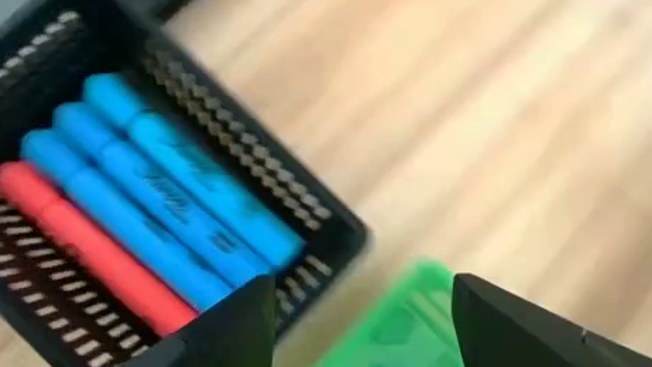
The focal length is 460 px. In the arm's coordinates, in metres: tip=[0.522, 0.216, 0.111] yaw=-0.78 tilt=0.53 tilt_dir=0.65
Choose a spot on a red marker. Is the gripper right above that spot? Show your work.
Red marker: pixel (148, 298)
Where the gripper would land: (329, 300)
Error right in the image: about -0.083 m
Error up in the image: about 0.000 m
Image right, in the arm's axes = (cos(yaw), sin(yaw)) = (cos(-0.78), sin(-0.78)) = (0.711, -0.703)
Image up, in the arm's axes = (-sin(yaw), cos(yaw)) = (0.703, 0.711)
Move = error right * image right + error up * image up = -0.083 * (0.711, -0.703) + 0.000 * (0.703, 0.711) = (-0.059, 0.058) m
Target = tip + move = (0.522, 0.216) + (-0.059, 0.058) = (0.463, 0.274) m
Length of the move = sqrt((-0.059)^2 + 0.058^2) = 0.083 m
Lined up (within 0.02 m)? 0.083 >= 0.02, so no
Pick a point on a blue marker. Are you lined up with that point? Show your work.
Blue marker: pixel (140, 235)
Where the gripper would land: (329, 300)
Error right in the image: about -0.086 m
Error up in the image: about 0.029 m
Image right, in the arm's axes = (cos(yaw), sin(yaw)) = (cos(-0.78), sin(-0.78)) = (0.711, -0.703)
Image up, in the arm's axes = (-sin(yaw), cos(yaw)) = (0.703, 0.711)
Move = error right * image right + error up * image up = -0.086 * (0.711, -0.703) + 0.029 * (0.703, 0.711) = (-0.041, 0.081) m
Target = tip + move = (0.522, 0.216) + (-0.041, 0.081) = (0.481, 0.297) m
Length of the move = sqrt((-0.041)^2 + 0.081^2) = 0.091 m
Lined up (within 0.02 m)? 0.091 >= 0.02, so no
